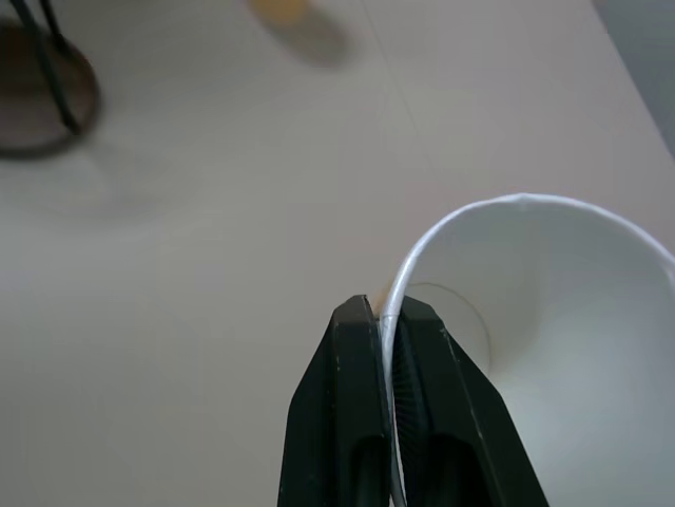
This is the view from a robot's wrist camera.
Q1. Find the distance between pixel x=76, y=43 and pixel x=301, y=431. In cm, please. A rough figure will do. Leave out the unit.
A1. 35

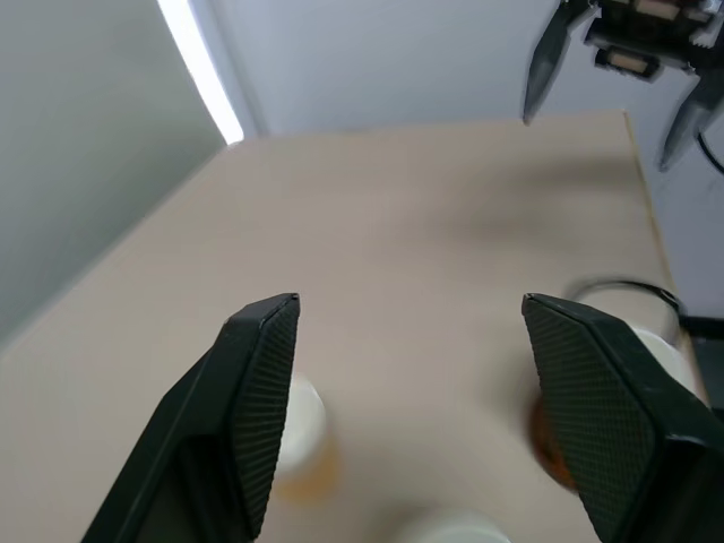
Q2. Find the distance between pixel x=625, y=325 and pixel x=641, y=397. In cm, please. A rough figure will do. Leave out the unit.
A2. 2

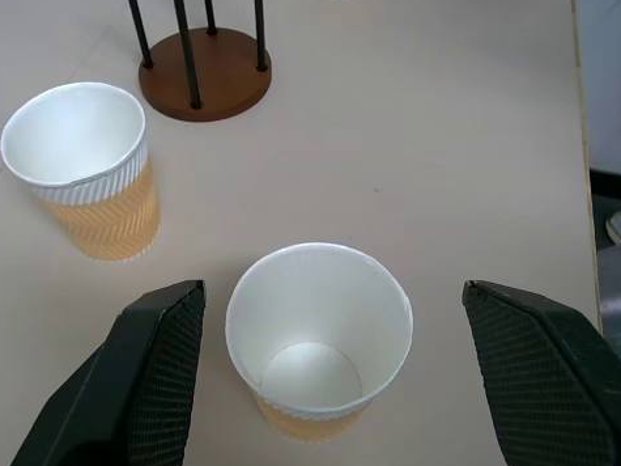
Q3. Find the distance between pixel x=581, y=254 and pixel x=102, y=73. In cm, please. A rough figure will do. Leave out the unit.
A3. 37

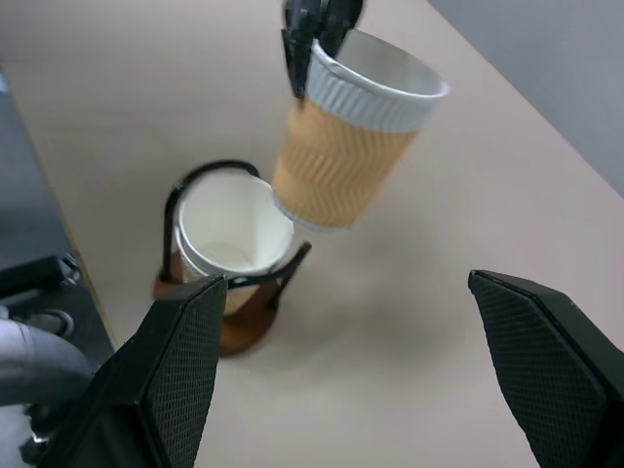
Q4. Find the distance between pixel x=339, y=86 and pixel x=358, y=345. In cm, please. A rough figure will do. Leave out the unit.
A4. 24

